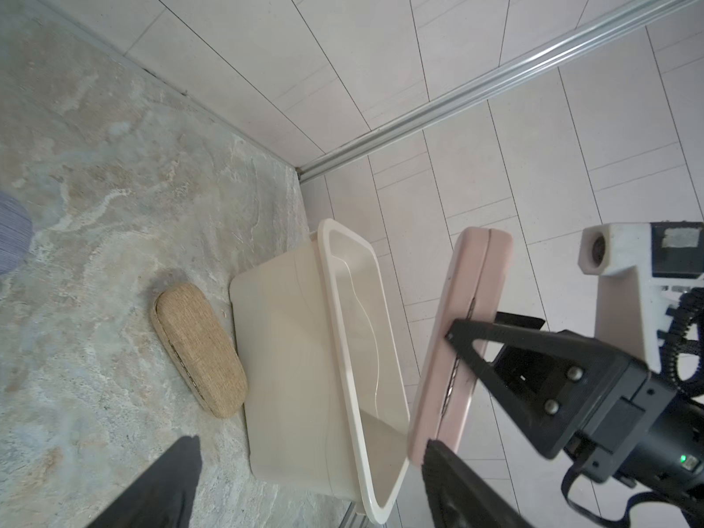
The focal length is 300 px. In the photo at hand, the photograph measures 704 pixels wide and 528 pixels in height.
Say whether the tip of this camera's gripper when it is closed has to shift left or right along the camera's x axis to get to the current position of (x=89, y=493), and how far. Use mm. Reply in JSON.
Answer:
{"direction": "left", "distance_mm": 198}

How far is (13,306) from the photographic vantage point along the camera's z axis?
0.623ft

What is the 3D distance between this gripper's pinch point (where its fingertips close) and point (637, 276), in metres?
0.22

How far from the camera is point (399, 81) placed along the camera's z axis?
56.2 cm

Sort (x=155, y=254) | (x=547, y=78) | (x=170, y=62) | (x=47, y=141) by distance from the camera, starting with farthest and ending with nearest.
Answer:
(x=547, y=78) → (x=170, y=62) → (x=155, y=254) → (x=47, y=141)

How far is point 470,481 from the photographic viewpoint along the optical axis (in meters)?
0.07

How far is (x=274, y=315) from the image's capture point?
37.1cm

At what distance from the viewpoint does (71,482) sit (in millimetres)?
195

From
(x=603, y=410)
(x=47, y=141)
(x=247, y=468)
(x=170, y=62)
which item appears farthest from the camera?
(x=170, y=62)

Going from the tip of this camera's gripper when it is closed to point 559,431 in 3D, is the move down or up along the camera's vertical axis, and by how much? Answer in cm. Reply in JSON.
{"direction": "down", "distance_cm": 3.8}

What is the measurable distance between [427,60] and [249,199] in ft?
1.24

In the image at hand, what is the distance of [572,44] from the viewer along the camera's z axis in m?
0.60

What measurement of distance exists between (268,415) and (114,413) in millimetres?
170

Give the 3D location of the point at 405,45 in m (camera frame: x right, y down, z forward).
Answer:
(0.079, -0.319, 0.490)

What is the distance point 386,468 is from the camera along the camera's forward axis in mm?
415

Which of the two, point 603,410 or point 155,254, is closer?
point 603,410

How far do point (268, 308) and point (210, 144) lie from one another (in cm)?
26.8

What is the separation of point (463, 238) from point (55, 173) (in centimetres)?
35.4

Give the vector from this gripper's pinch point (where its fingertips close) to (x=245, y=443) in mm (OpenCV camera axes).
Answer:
(-128, 165, 268)

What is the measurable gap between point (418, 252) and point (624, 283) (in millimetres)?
496

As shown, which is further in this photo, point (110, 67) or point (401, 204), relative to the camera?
point (401, 204)

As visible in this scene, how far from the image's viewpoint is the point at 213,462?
312 mm

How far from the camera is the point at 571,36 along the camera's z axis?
0.59 metres

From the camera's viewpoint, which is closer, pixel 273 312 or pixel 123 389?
pixel 123 389

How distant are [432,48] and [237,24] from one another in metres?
0.31

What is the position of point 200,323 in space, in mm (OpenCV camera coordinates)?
(-172, 63, 312)

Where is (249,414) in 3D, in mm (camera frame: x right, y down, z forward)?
(-137, 187, 368)
